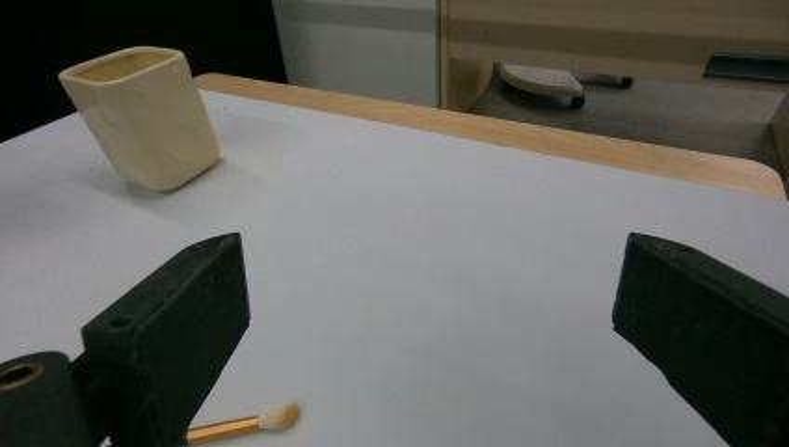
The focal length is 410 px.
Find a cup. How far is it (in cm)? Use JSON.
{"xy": [133, 92], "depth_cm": 31.8}
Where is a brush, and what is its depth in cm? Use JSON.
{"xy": [274, 421], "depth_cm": 20.4}
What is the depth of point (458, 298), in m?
0.259
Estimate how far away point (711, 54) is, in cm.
107.9
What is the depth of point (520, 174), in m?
0.361
